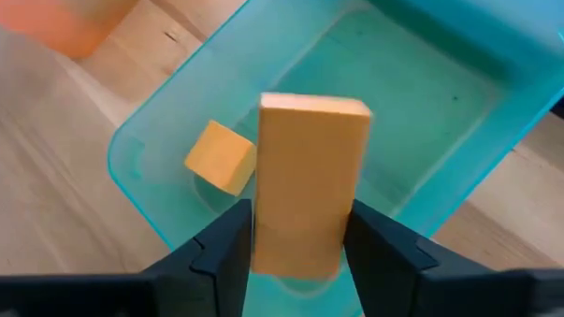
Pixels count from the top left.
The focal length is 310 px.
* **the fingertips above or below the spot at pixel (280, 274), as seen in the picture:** above
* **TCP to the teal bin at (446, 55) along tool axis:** 10 centimetres
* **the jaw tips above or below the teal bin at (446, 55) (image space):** below
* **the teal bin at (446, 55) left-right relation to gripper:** right
